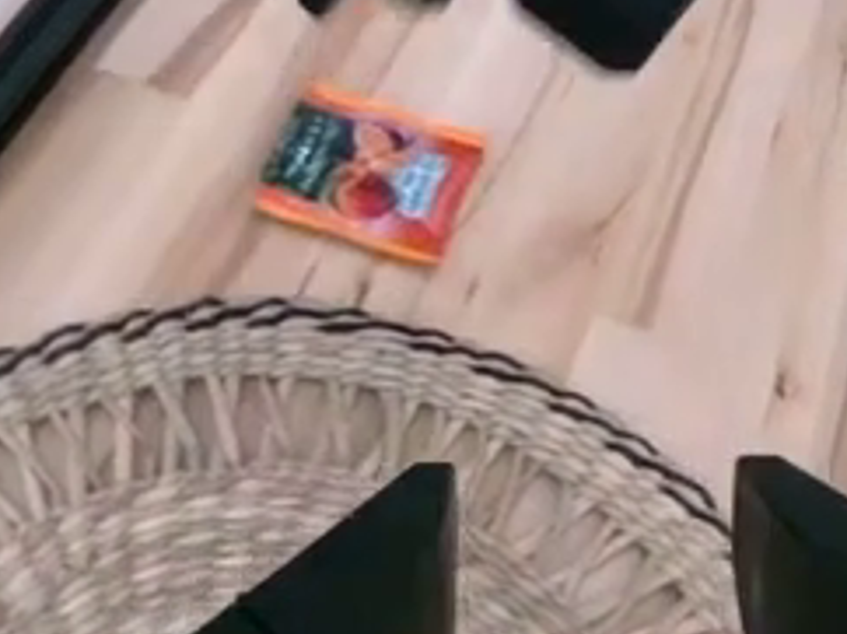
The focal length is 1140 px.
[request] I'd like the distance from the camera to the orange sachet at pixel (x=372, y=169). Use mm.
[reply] 437 mm
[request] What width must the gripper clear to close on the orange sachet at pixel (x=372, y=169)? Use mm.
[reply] 75 mm
